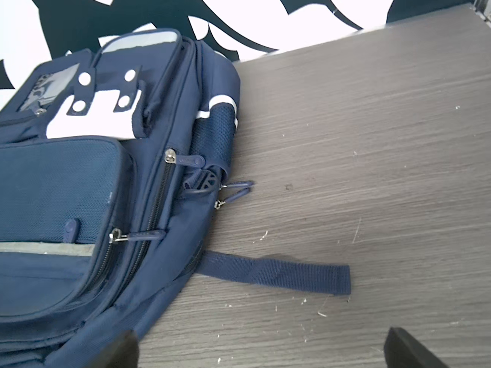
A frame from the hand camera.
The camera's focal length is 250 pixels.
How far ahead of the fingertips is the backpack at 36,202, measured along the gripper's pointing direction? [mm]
149 mm ahead.

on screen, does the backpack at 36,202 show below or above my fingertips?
In the picture, the backpack at 36,202 is above the fingertips.

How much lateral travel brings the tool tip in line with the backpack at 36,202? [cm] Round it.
Just about 23 cm left.

